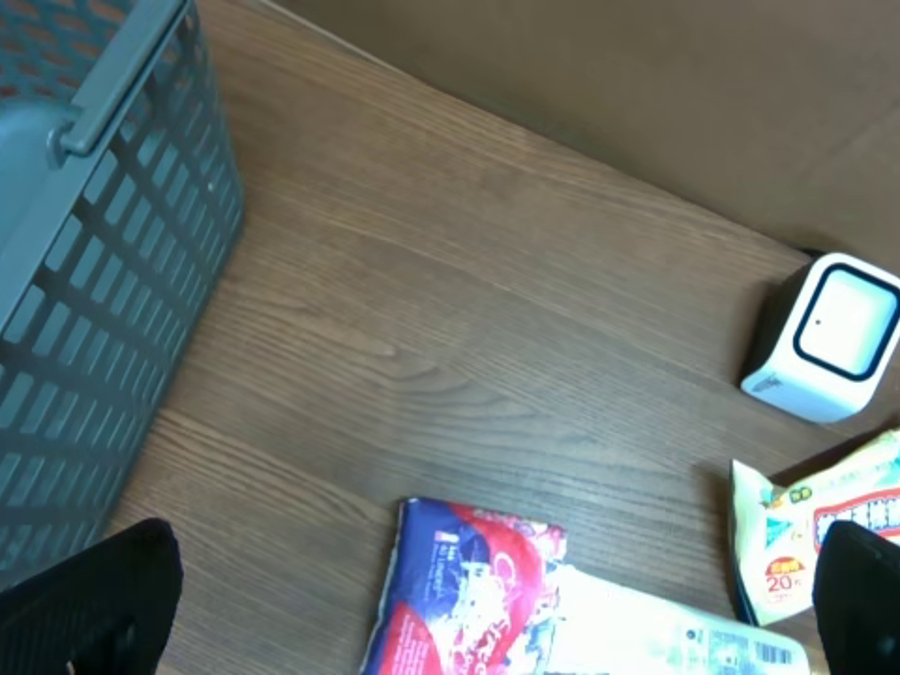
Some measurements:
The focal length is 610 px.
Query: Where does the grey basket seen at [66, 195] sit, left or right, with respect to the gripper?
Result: left
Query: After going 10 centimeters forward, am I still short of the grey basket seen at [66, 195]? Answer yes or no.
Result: yes
